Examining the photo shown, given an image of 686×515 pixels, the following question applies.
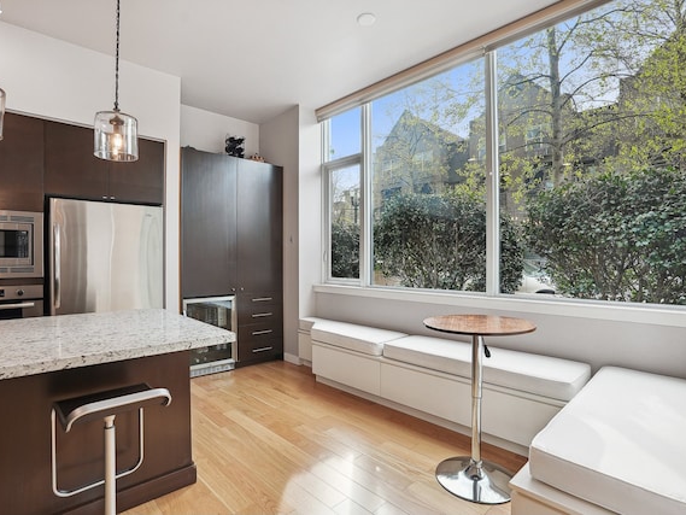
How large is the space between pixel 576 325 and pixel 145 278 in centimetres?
343

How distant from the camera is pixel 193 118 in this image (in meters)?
4.37

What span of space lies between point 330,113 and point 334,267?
70.6 inches

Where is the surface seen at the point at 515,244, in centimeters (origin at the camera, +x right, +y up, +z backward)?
(135, 10, -299)

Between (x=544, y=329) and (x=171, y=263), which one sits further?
(x=171, y=263)

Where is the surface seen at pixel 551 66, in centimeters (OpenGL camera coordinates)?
(153, 140, -281)

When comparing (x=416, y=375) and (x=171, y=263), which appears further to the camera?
(x=171, y=263)

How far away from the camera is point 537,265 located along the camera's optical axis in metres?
2.87

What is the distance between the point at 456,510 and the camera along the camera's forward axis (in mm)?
1860

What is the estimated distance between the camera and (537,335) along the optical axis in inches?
108

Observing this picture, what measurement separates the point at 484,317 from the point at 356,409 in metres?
1.34

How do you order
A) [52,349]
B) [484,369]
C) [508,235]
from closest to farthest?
1. [52,349]
2. [484,369]
3. [508,235]

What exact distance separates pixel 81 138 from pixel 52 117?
0.23m

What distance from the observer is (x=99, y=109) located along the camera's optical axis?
3.14 m

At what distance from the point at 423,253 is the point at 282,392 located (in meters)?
1.84

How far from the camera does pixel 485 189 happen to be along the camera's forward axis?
124 inches

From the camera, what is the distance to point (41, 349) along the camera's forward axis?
144cm

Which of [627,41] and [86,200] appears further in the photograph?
[86,200]

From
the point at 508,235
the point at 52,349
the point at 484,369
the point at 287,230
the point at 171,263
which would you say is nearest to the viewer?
the point at 52,349

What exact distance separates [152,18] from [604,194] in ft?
11.1

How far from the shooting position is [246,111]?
4517 millimetres

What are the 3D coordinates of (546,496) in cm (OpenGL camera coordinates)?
(77, -90, -145)

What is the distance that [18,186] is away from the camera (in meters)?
2.72
